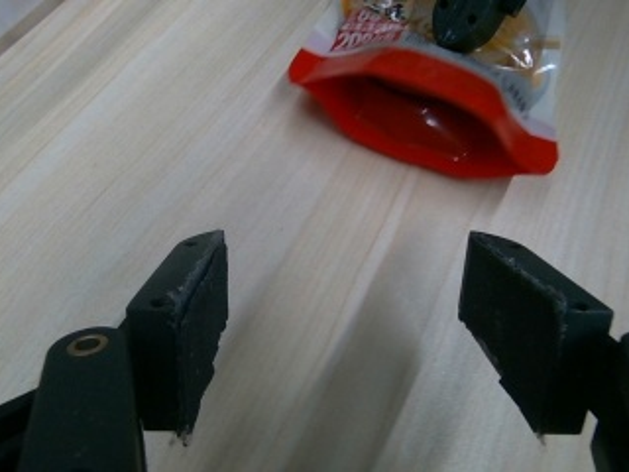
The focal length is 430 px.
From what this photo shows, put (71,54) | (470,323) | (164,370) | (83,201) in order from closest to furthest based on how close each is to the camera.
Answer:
1. (164,370)
2. (470,323)
3. (83,201)
4. (71,54)

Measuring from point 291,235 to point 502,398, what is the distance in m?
0.07

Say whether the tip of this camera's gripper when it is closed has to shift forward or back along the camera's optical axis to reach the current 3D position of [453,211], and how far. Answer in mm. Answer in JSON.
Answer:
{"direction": "forward", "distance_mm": 26}

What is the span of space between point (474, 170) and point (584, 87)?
71mm

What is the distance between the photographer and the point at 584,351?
6.9 cm

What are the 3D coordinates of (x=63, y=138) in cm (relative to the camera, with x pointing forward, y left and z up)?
(13.4, 8.0, 3.1)

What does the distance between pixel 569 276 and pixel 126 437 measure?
134 mm

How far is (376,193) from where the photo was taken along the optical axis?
0.14m

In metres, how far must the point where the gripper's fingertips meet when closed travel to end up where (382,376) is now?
0.03

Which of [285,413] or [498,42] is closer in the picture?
[285,413]

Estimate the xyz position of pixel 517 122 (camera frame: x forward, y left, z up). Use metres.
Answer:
(0.136, -0.064, 0.036)

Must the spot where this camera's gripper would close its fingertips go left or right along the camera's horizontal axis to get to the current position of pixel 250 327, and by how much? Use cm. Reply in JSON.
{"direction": "left", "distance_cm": 2.6}

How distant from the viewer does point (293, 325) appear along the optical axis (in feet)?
0.39

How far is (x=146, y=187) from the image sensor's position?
0.13m

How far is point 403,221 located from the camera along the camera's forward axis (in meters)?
0.14

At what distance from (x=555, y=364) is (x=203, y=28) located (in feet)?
0.51

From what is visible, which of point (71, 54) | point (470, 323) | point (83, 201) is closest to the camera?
point (470, 323)

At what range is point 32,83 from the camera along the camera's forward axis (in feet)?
0.46

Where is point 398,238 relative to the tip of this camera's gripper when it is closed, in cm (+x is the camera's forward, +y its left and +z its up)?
(2.0, -1.8, 0.7)

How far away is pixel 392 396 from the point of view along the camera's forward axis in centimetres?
11.5

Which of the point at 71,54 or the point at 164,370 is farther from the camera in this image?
the point at 71,54

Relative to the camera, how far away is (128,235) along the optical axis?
4.91 inches

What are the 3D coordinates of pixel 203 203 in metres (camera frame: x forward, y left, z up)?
(0.131, 0.034, 0.010)

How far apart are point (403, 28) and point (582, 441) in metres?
0.13

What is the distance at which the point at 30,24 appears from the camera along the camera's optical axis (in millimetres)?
150

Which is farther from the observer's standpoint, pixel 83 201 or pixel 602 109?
pixel 602 109

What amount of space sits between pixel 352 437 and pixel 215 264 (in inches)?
2.37
